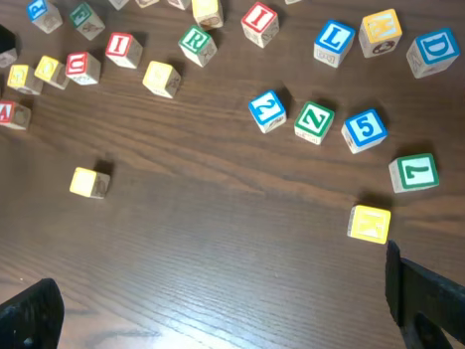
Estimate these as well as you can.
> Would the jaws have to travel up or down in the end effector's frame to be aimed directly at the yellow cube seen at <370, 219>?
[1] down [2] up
1
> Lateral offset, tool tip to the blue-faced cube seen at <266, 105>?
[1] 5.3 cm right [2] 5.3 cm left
1
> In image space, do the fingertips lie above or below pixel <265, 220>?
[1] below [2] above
1
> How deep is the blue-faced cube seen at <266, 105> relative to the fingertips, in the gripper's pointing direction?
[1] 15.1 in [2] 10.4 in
2
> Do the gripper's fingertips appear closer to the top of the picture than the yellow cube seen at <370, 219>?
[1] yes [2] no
2
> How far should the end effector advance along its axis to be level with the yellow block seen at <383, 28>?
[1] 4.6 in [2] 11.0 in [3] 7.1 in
2
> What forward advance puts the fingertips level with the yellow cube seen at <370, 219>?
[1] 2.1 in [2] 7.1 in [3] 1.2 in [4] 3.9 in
2
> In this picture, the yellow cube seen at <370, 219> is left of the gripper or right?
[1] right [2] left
1
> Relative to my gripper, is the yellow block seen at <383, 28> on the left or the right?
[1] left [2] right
2
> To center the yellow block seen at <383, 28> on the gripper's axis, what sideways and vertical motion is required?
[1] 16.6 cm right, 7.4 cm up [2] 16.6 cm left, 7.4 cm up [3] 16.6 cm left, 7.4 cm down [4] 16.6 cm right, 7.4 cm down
1
